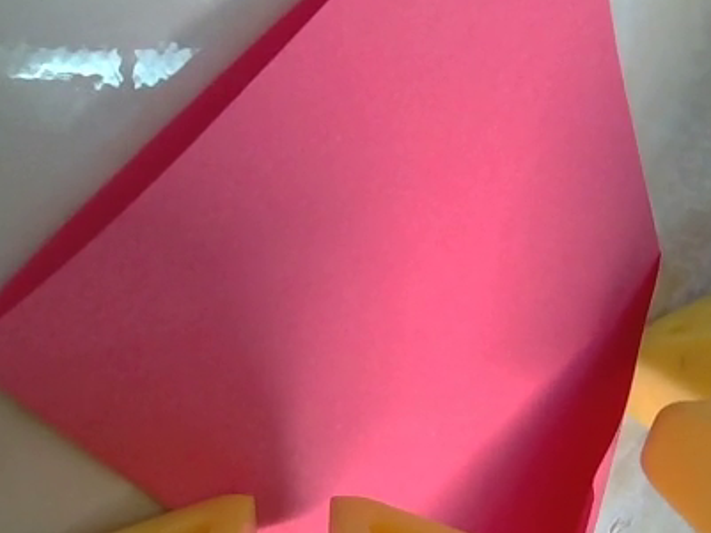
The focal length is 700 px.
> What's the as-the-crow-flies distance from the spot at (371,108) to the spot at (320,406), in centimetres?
It comes to 4 cm.
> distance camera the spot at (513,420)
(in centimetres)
14 cm.
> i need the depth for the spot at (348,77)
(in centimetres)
Depth: 8 cm.
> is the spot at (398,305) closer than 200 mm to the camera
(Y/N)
Y
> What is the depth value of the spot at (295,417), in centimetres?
9 cm.
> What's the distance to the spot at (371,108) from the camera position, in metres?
Approximately 0.09 m.
